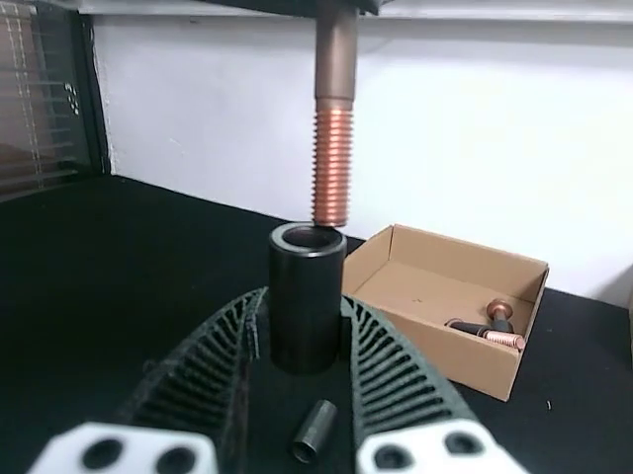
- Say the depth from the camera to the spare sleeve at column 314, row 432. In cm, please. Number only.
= 25.7
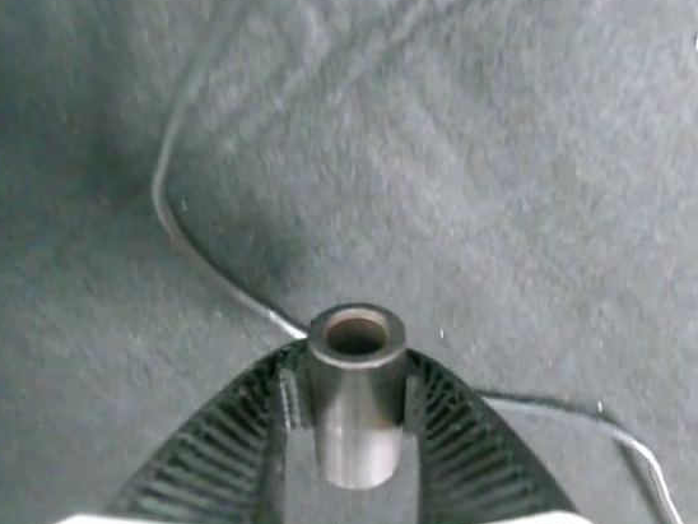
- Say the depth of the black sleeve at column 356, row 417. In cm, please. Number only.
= 11.8
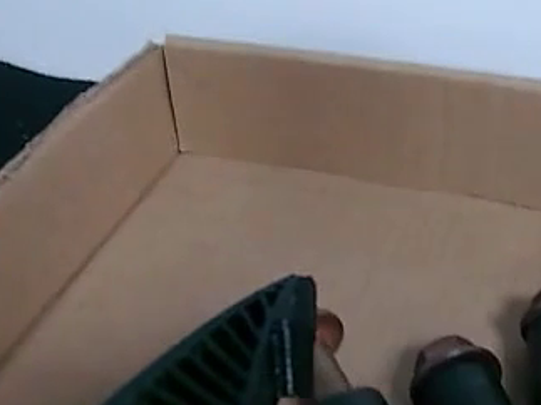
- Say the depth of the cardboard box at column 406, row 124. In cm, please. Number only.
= 21.5
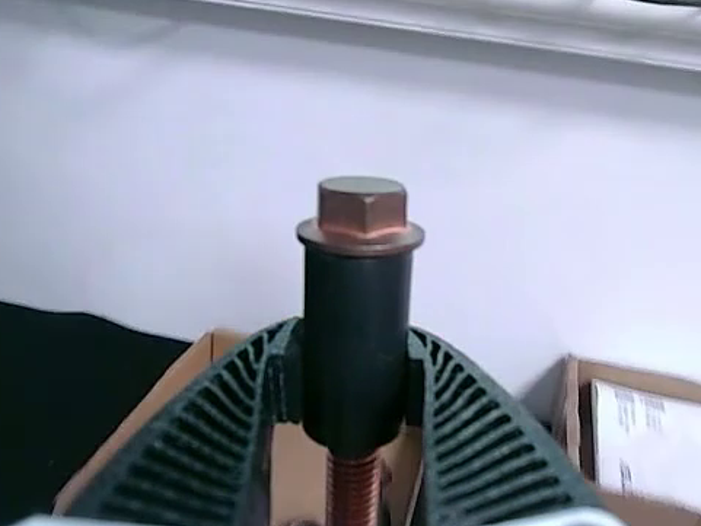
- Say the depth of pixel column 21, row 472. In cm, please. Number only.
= 37.2
